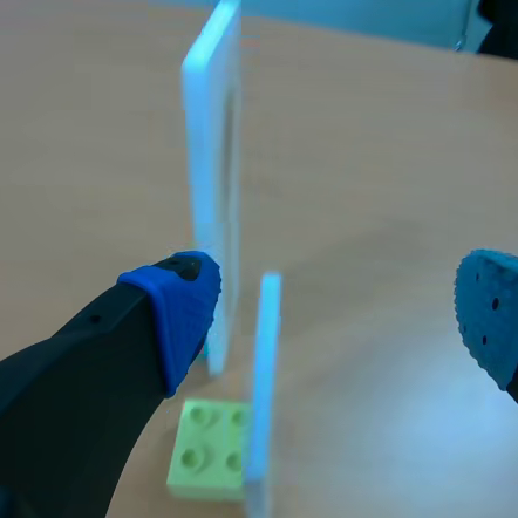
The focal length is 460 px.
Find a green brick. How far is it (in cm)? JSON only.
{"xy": [206, 465], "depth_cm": 16.3}
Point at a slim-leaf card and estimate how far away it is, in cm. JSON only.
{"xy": [217, 159], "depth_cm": 12.8}
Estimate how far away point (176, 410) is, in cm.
19.6
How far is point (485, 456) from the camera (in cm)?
19.9
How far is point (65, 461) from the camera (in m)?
0.076
